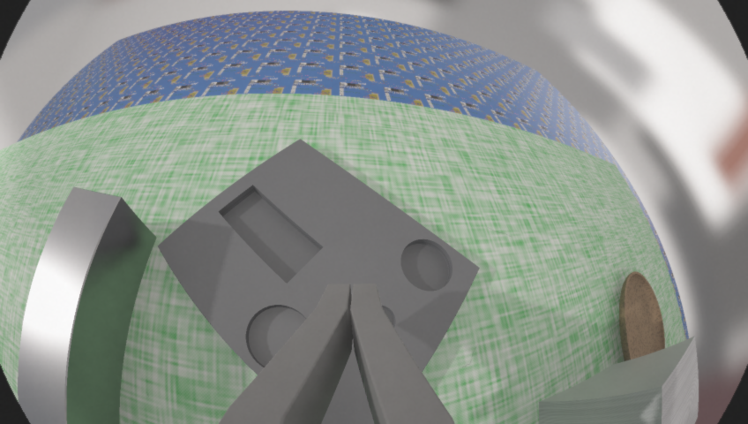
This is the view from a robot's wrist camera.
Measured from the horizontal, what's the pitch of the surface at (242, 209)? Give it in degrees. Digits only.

0

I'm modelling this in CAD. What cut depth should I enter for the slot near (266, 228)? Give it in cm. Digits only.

0.7

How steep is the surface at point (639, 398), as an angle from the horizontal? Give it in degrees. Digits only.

90

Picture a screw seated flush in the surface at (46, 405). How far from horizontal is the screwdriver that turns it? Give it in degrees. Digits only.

90

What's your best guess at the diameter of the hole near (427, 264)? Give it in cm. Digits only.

3.6

